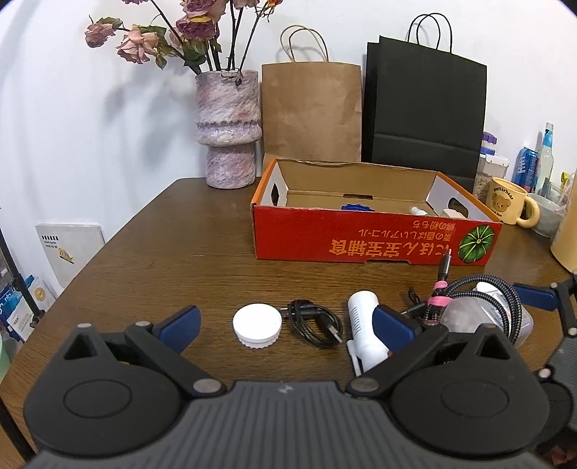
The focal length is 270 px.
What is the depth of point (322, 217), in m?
0.288
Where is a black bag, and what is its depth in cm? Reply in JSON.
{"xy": [426, 115], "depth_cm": 43.8}
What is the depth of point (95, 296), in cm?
25.4
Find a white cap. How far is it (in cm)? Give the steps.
Location: (257, 325)
Endpoints: (232, 326), (281, 326)
Size in the image = 281 − 232 = 49 px
Real size ≈ 4.1 cm
Depth = focal length × real size ÷ size in the image = 270 × 4.1 ÷ 49 = 22.6 cm
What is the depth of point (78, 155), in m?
0.618
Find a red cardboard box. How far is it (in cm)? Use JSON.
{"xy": [375, 238], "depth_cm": 29.8}
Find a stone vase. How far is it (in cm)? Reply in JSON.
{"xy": [227, 130], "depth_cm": 46.8}
